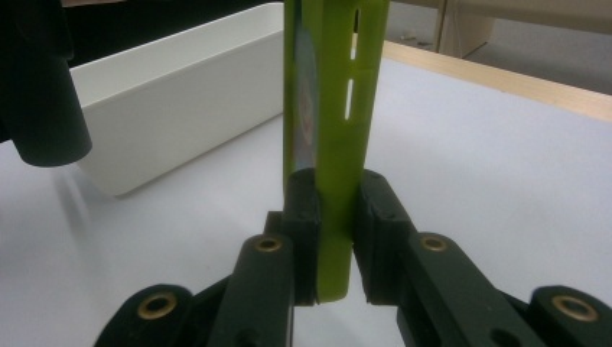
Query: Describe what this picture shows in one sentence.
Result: Dark gripper fingers hold a lime-green slotted item above a white surface, with a white bin behind it.
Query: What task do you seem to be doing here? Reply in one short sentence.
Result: I seem to be picking up or moving an item held between my gripper fingers.
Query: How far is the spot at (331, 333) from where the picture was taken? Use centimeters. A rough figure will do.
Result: About 19 cm
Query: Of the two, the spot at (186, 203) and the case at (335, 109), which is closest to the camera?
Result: The case at (335, 109)
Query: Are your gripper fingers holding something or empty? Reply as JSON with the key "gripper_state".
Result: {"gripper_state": "holding something"}
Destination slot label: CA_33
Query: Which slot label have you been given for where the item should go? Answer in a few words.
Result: Slot CA_33
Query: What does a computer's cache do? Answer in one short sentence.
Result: A cache keeps frequently used data close at hand so it can be fetched faster.
